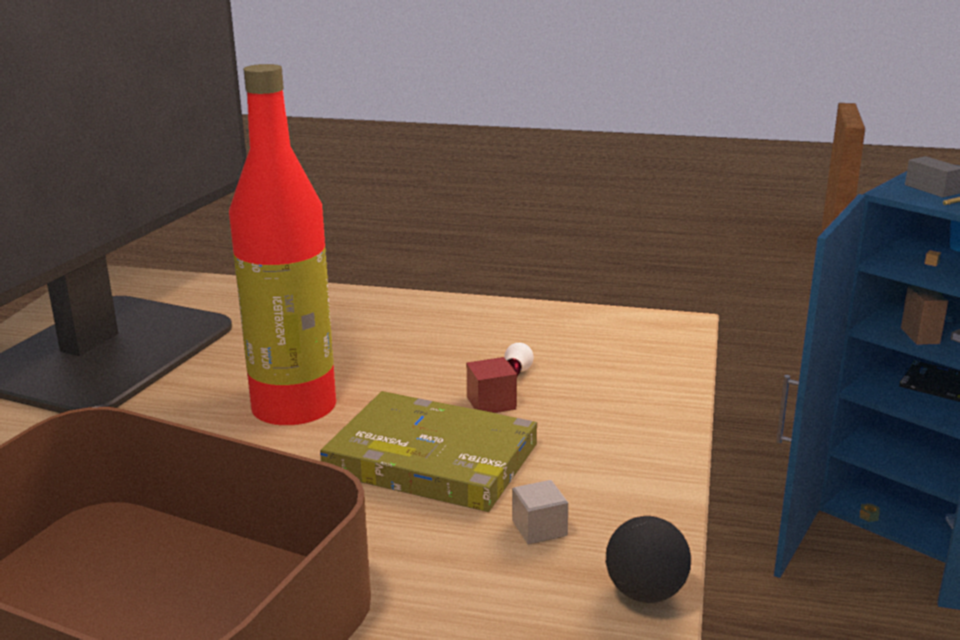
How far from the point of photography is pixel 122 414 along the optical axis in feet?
2.596

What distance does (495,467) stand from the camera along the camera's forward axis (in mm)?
831

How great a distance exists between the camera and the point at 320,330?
0.919 meters

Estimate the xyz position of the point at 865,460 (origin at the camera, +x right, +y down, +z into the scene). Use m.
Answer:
(0.826, 0.301, 2.315)

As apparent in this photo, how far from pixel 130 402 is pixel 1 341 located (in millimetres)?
213

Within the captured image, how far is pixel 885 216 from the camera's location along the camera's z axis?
219.9 cm

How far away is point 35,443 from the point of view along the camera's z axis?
77.4 cm

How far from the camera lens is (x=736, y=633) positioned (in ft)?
6.749

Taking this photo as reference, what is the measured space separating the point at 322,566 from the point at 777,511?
6.400ft

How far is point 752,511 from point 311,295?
175.4 centimetres

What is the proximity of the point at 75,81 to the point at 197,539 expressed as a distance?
443 millimetres

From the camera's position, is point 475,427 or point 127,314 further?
point 127,314

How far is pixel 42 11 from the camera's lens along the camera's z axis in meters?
0.918

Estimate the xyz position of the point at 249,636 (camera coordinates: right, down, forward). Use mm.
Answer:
(-125, 171, 583)

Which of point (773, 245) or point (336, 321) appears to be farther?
point (773, 245)

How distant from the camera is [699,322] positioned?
112.1cm

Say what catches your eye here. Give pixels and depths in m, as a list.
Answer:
- bulb (519,357): 1.004 m
- block (540,511): 0.770 m

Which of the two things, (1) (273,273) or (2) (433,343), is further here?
(2) (433,343)
